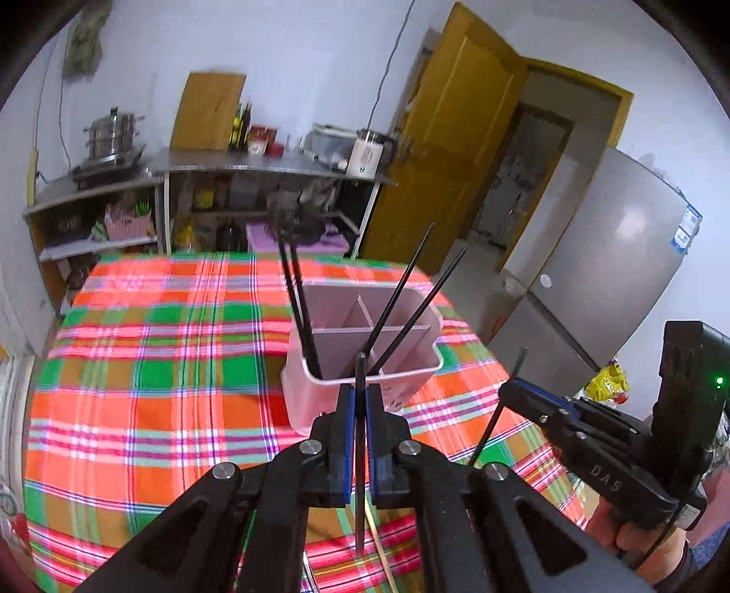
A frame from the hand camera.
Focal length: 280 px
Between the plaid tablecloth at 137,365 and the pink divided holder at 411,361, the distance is 35 cm.
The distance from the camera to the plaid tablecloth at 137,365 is 27 cm.
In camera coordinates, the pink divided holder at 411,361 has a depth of 33 cm.
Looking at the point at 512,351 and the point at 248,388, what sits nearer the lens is the point at 248,388.
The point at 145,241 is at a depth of 92 cm.
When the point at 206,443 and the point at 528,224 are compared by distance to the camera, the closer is the point at 206,443.
